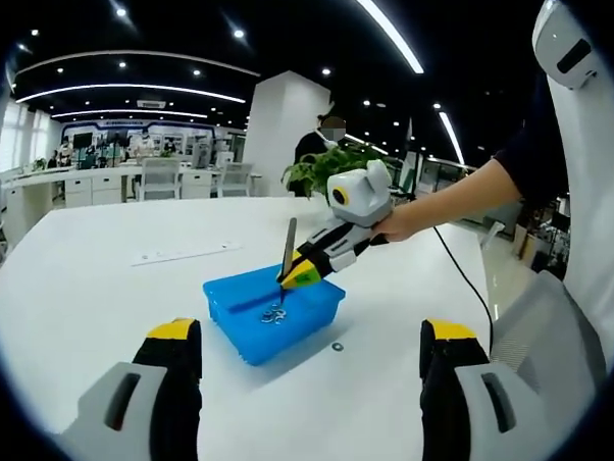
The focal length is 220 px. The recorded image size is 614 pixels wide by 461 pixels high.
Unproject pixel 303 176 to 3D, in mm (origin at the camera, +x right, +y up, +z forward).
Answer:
(-13, 189, 747)

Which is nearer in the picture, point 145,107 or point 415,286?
point 415,286

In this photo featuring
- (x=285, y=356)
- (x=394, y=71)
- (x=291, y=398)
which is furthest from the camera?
(x=394, y=71)

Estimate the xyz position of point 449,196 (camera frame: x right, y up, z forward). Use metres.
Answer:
(0.204, 0.048, 0.258)

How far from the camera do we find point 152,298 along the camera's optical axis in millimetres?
260

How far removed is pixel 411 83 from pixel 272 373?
4.107m

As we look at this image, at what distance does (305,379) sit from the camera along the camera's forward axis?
0.195 meters

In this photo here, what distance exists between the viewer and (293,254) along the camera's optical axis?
0.952 ft

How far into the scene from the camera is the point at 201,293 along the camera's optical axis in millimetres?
310

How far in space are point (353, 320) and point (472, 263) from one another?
2.103ft

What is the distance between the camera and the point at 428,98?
9.859ft

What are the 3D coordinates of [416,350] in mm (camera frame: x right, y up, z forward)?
(157, -174, 246)

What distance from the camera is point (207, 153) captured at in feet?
10.020

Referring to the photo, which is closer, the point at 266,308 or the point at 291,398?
the point at 291,398

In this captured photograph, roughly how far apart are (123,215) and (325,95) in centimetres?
395.8

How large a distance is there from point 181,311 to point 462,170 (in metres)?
6.143

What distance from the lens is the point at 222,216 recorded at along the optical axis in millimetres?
746

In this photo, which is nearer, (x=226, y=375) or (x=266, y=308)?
(x=226, y=375)

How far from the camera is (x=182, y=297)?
0.287 meters

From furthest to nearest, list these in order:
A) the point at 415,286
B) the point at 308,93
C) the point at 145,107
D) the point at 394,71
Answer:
the point at 145,107
the point at 308,93
the point at 394,71
the point at 415,286

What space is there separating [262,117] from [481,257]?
363.3 cm

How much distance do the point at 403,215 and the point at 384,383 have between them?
226 mm

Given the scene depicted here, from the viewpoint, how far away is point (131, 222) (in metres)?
0.516
